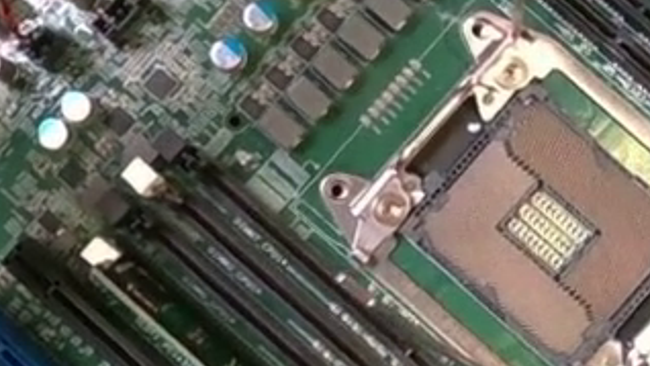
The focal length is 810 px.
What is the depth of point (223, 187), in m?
0.207
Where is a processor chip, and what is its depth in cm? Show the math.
Pixel: (538, 221)
Endpoints: (464, 154), (638, 306)
Size in the image = sqrt((638 - 464)^2 + (306 - 154)^2) = 231 px
Physical size: about 5.9 cm
Depth = focal length * physical size / size in the image = 810 * 5.9 / 231 = 20.7 cm
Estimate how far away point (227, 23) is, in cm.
21.4
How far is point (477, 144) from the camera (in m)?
0.207
